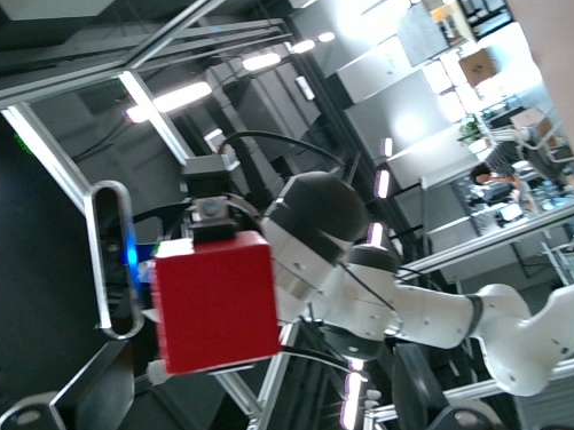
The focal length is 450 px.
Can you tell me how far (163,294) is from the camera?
300 millimetres

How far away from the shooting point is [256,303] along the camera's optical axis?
31.1 cm

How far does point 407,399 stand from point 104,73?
56.09 inches

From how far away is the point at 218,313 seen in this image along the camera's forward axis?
308mm

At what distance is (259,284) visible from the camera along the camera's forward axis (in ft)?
1.017

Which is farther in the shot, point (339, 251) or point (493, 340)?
point (493, 340)

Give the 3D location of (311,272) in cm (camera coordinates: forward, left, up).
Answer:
(43.8, -2.4, -5.6)

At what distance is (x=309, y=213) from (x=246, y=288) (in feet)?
0.466

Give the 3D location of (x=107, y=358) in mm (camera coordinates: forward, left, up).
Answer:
(137, 54, -43)

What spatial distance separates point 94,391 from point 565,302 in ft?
2.760

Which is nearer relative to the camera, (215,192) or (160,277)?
(160,277)

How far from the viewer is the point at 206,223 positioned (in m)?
0.332

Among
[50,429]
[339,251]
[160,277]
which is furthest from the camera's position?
[339,251]

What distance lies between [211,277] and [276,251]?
5.28 inches

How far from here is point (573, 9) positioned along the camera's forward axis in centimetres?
71.9

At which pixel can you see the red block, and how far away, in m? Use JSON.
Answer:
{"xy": [215, 300], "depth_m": 0.306}

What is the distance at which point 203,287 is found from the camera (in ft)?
0.998

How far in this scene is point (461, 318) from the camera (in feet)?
2.493
